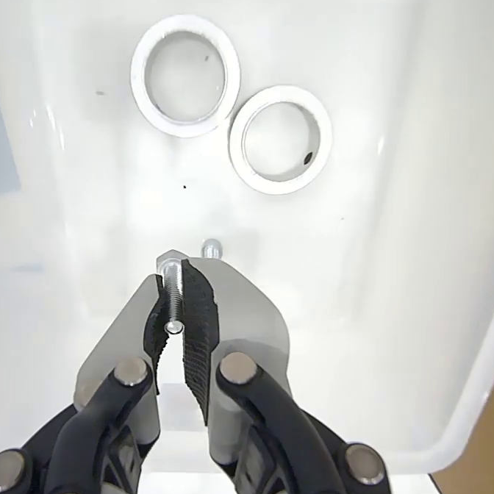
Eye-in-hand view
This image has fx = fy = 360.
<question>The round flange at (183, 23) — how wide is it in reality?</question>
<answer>Around 1.9 inches across.</answer>
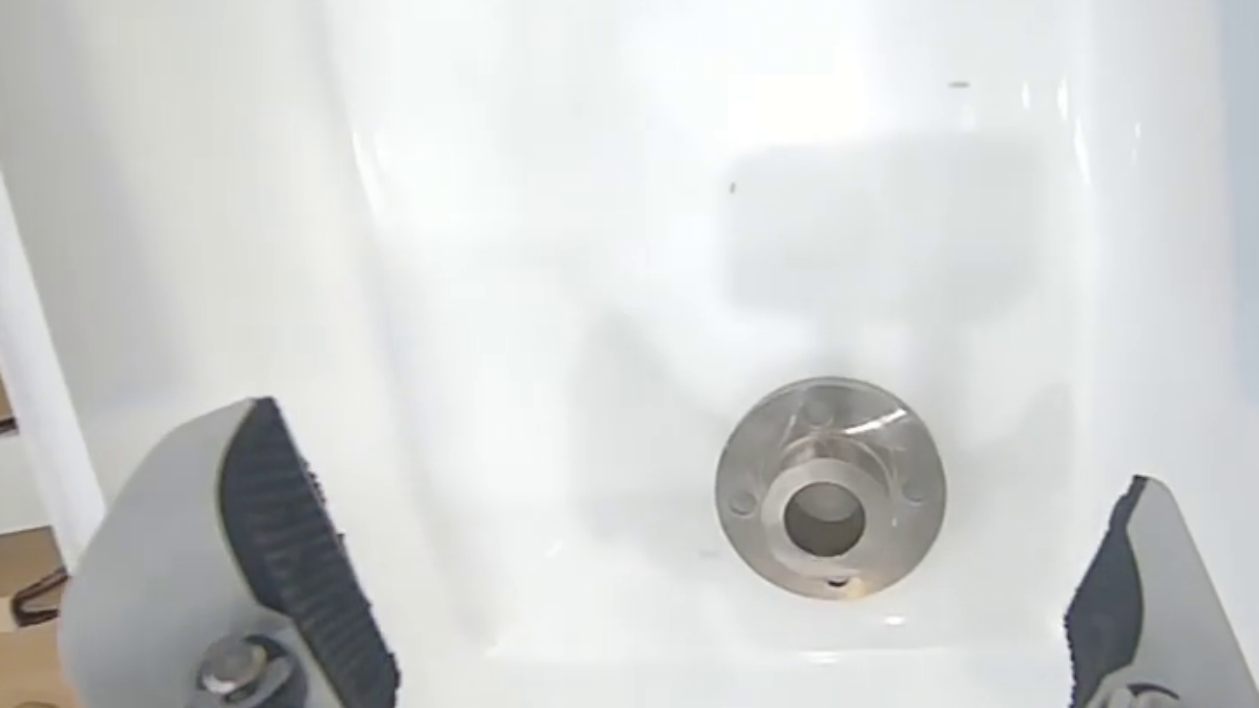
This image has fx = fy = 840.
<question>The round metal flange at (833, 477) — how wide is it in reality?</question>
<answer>Around 2.2 inches across.</answer>
